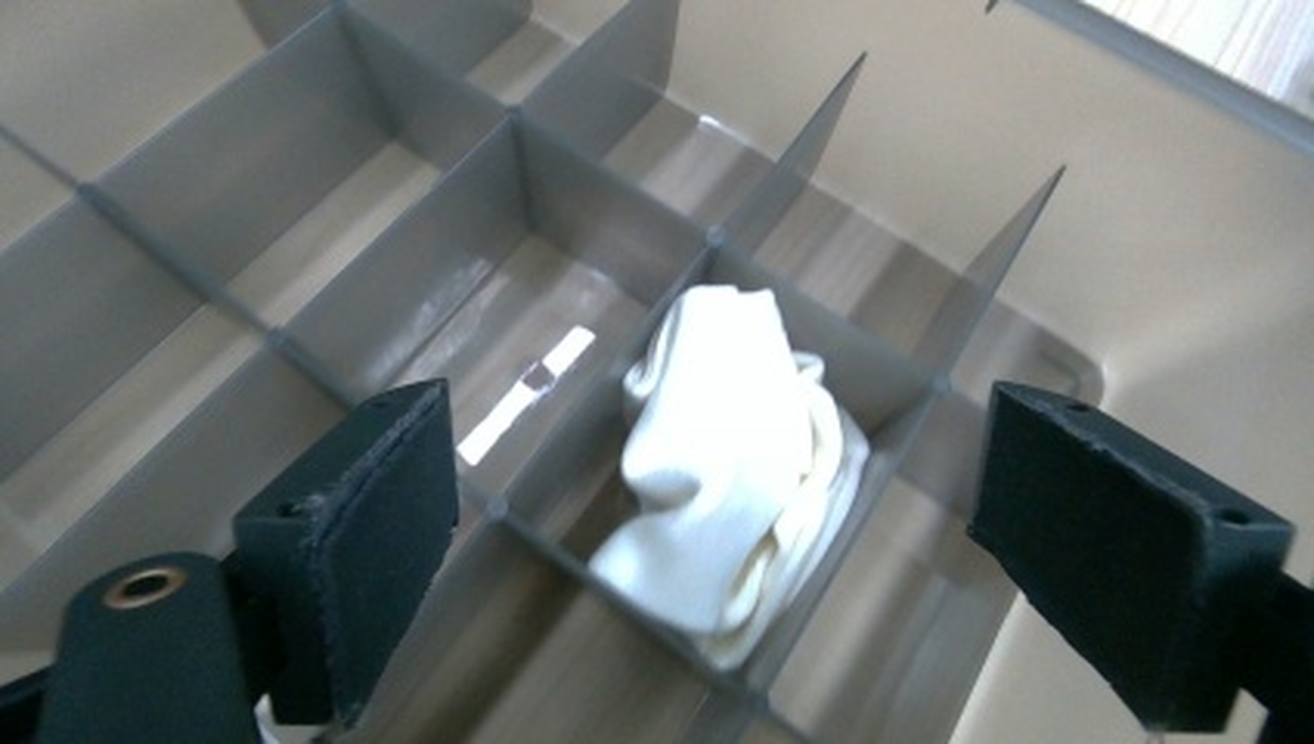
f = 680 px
Q: Checking: how far is the soft white cloth at (745, 451) from my camera right now?
Options: 25.5 in | 11.9 in | 5.6 in
A: 5.6 in
Q: Does the soft white cloth at (745, 451) fit in 3 in of space side to side?
Options: Yes | No
A: Yes
